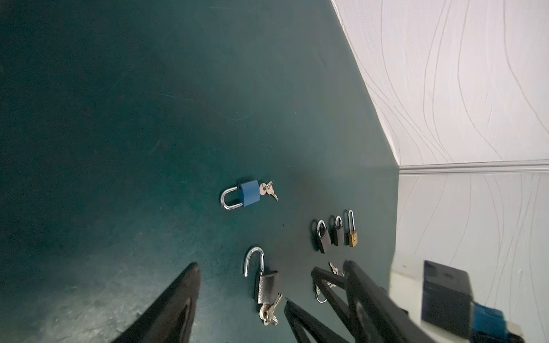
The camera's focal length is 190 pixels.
Query: If you compare how far the key seen at x=269, y=185 and the blue padlock seen at x=248, y=188 are from the gripper's fingertips, which one is farther? Format: JSON
Result: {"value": "key"}
Query: To get to the blue padlock seen at x=248, y=188 in this view, which way must the black padlock seen at x=340, y=238 slide, left or right? Format: JSON
Result: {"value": "left"}
Query: Suppose the black padlock seen at x=340, y=238 doesn't move. Would the key seen at x=269, y=185 have to travel farther from the camera or closer to the camera to reach it? Format: JSON
Result: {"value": "farther"}
Query: To be placed on the key seen at x=269, y=185, does the black padlock seen at x=340, y=238 have to go down or up in the frame? Format: JSON
Result: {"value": "up"}
